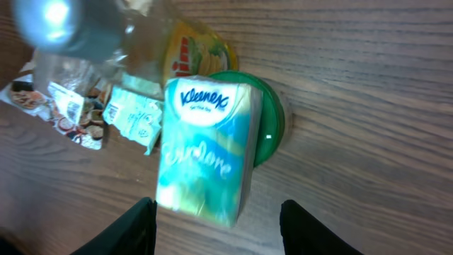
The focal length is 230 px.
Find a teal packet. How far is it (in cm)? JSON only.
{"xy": [213, 107], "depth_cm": 11.8}
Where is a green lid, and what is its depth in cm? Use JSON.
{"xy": [271, 131], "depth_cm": 13.6}
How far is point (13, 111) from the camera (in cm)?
36.8
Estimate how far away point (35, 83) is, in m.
0.293
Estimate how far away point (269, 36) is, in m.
0.214
